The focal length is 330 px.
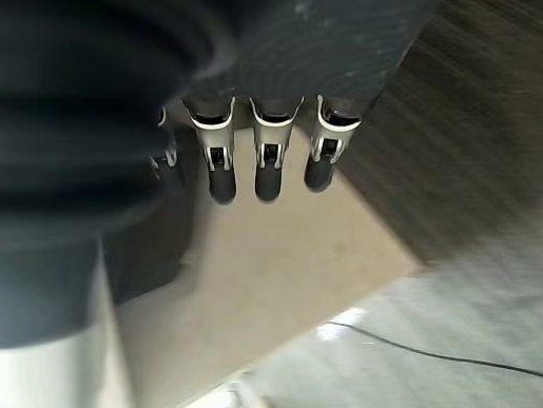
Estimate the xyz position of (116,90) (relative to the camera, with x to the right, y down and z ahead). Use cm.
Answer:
(-2.9, -2.1, 6.3)

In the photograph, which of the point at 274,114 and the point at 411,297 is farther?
the point at 411,297

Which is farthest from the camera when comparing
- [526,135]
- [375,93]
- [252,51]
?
[526,135]

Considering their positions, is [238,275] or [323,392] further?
[323,392]

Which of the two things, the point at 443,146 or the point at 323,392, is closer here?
the point at 443,146

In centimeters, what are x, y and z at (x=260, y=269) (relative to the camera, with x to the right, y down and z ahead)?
(-2.2, 13.4, 66.9)

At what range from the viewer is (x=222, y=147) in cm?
16.0

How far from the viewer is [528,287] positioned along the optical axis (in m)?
0.657

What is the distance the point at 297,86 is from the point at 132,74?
5.5 centimetres

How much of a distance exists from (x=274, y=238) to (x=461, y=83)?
454 mm

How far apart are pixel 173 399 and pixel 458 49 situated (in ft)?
2.550

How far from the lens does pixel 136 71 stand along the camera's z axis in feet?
0.209

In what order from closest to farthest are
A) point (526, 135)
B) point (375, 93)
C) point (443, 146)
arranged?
point (375, 93) < point (526, 135) < point (443, 146)

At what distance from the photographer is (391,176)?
33.20 inches

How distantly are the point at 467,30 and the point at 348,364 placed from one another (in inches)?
40.25

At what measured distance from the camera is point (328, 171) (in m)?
0.191

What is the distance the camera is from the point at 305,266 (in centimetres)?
71.0

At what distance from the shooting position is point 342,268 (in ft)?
2.416

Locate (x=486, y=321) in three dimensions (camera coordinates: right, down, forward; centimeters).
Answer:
(45.9, 25.3, 73.5)

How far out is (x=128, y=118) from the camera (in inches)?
2.59

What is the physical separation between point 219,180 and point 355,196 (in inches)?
29.65

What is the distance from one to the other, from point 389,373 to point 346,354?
184mm

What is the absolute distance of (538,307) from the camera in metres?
0.650
